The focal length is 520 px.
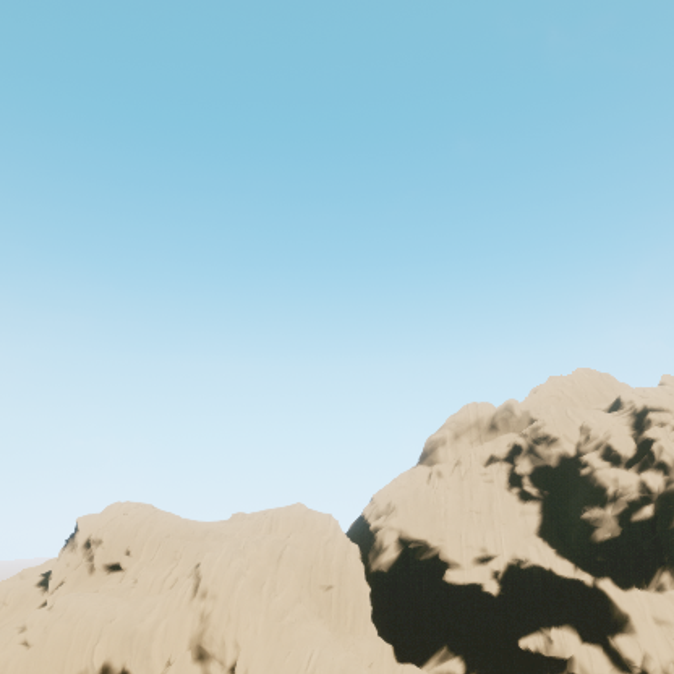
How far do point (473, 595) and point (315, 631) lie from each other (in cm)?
1721

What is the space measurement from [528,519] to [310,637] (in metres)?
26.2

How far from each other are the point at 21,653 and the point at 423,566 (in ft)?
115

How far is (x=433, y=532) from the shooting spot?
185 feet

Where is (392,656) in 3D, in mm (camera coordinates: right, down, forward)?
(5666, 31254, 53953)

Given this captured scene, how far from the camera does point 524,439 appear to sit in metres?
62.0

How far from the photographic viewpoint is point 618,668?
145 feet

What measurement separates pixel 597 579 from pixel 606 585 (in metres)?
0.94

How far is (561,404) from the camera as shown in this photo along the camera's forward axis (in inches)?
2805

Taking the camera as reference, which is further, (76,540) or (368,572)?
(368,572)

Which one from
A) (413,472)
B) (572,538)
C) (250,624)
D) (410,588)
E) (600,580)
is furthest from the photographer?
(413,472)

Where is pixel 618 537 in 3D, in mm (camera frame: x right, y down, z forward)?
(26105, 18529, 48982)

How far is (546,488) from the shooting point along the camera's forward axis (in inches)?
2287

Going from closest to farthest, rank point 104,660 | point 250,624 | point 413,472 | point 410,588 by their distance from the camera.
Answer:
1. point 104,660
2. point 250,624
3. point 410,588
4. point 413,472

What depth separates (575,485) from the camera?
56.3 meters

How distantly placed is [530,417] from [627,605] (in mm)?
23249

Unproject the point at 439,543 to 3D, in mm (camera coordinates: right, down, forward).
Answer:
(10811, 21359, 55605)

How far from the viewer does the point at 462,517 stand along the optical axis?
190 ft

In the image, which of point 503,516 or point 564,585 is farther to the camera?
point 503,516

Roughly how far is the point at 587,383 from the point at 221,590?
2328 inches

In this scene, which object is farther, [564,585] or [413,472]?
[413,472]

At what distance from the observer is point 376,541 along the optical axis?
5881cm

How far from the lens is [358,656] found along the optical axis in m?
48.5
